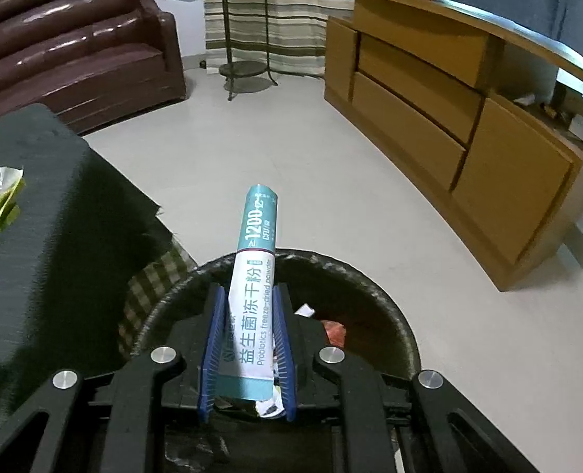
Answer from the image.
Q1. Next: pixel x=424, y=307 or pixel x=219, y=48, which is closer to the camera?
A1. Pixel x=424, y=307, it seems.

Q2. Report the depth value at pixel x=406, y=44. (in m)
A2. 0.84 m.

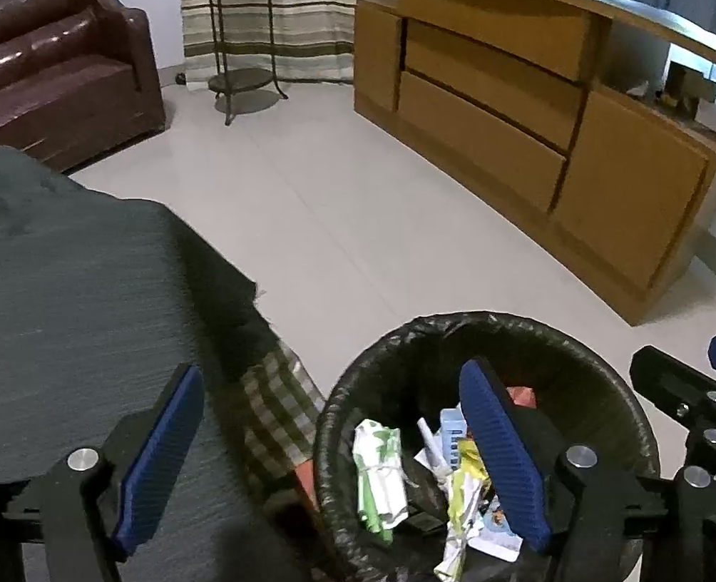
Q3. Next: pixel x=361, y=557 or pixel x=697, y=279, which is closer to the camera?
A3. Pixel x=361, y=557, it seems.

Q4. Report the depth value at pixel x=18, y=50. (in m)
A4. 1.16 m.

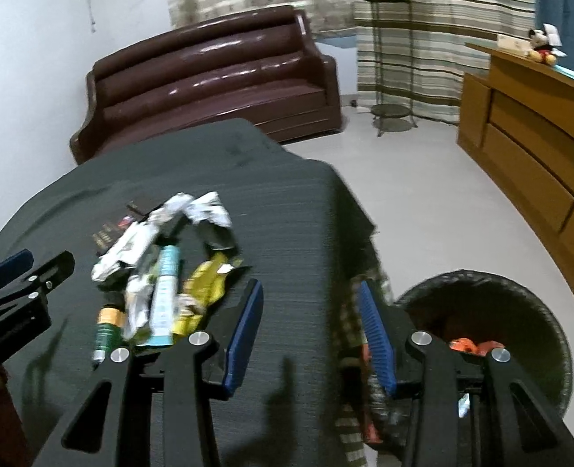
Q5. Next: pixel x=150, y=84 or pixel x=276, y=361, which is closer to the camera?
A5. Pixel x=276, y=361, it seems.

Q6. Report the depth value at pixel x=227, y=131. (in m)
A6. 0.50 m.

